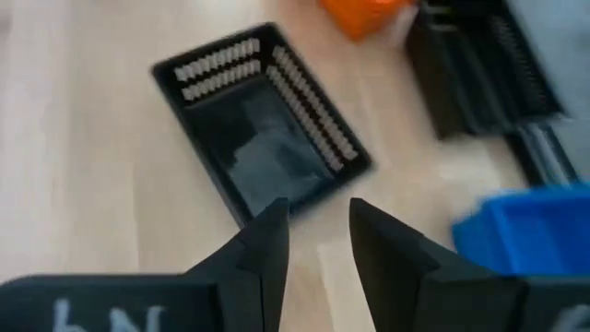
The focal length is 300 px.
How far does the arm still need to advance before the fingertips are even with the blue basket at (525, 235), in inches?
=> About 5.6 inches.
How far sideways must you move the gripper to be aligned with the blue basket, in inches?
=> Right by 8.2 inches.
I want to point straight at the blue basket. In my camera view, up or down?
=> Down.
